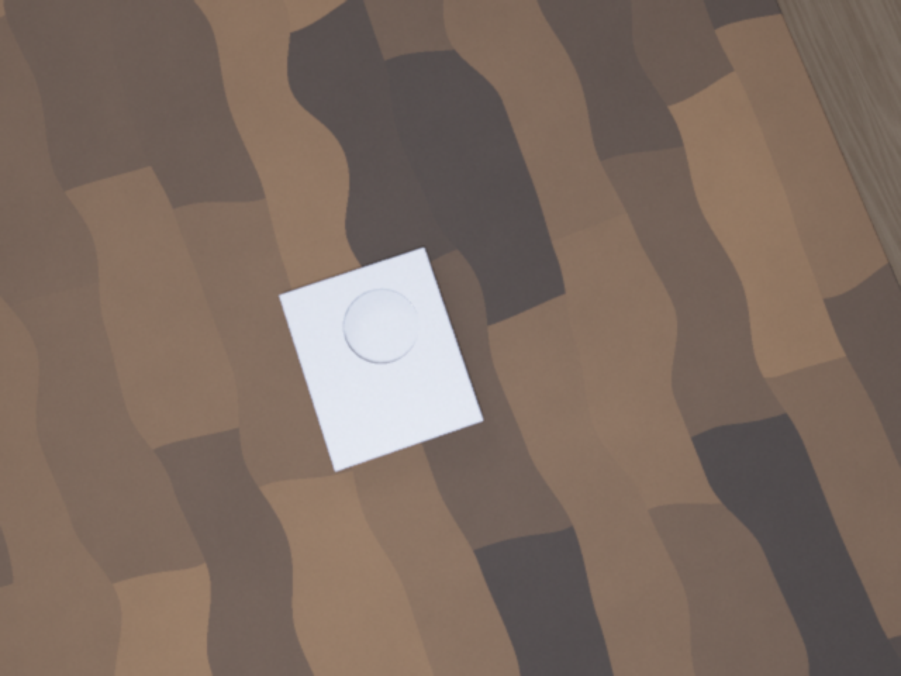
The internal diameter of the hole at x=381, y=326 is 3.0 centimetres.
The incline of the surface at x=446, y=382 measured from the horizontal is 0°.
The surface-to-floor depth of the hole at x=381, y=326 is 0.4 centimetres.
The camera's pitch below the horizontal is 84°.
